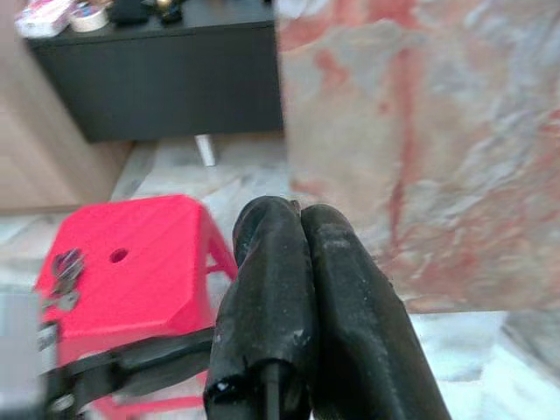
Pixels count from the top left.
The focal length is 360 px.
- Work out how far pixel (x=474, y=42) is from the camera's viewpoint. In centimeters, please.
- Roughly 32.8 centimeters.
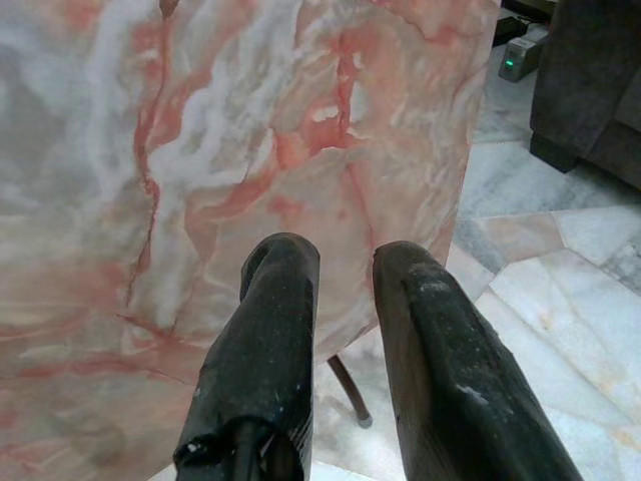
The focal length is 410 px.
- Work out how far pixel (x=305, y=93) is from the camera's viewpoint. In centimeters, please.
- Roughly 29.6 centimeters.
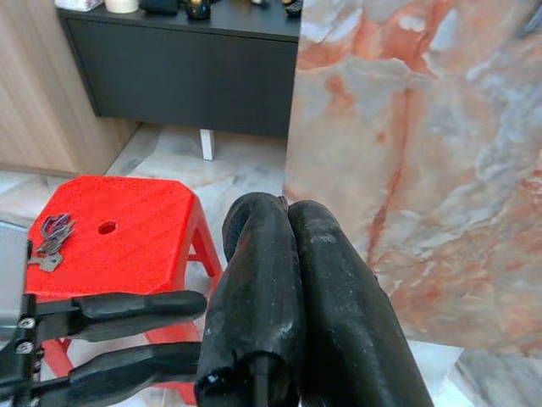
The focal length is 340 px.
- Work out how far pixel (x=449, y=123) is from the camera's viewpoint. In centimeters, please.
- Roughly 37.0 centimeters.
